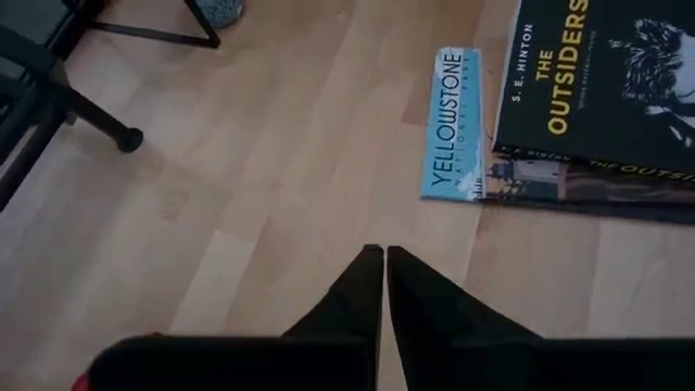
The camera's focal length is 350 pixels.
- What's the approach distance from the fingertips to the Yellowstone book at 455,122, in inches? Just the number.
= 9
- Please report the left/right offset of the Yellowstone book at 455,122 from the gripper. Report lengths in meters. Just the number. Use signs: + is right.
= +0.08
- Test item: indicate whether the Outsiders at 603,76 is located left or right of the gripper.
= right
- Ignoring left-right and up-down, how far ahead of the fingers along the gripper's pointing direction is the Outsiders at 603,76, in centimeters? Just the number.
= 20
